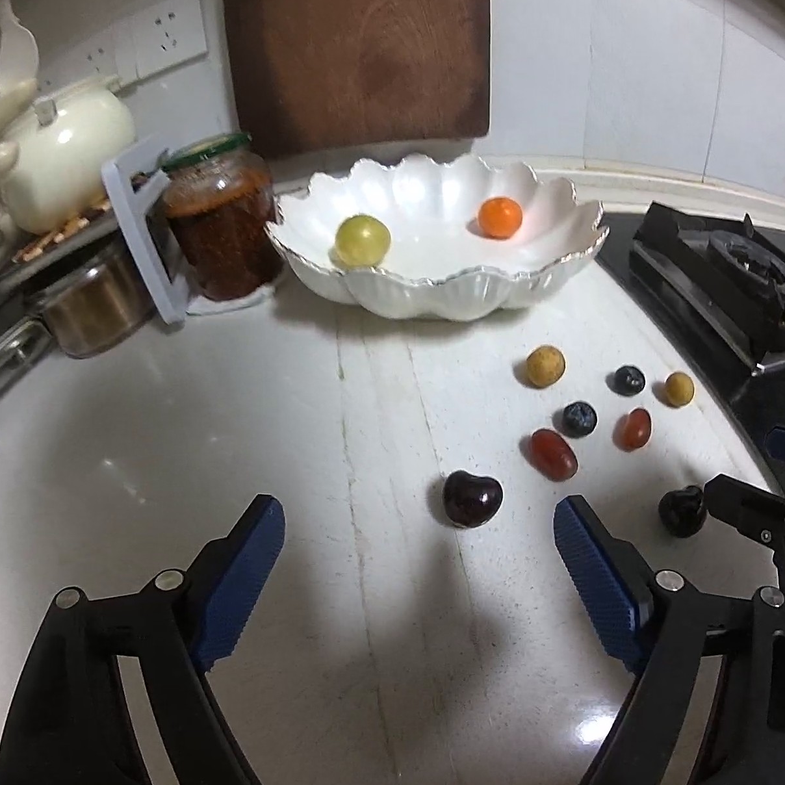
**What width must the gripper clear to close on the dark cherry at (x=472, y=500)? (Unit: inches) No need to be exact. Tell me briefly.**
Roughly 1 inch.

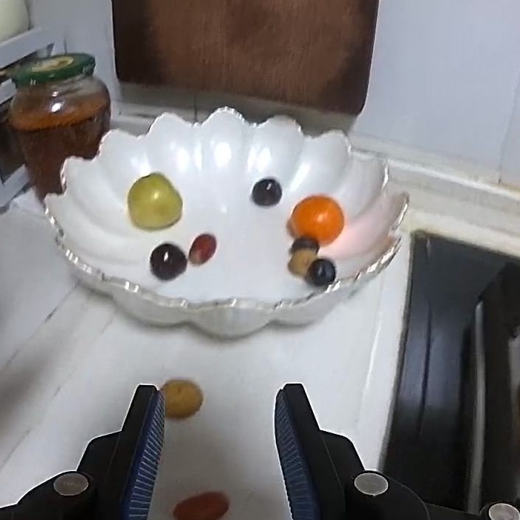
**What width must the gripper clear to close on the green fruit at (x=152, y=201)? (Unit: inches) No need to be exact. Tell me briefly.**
Roughly 2 inches.

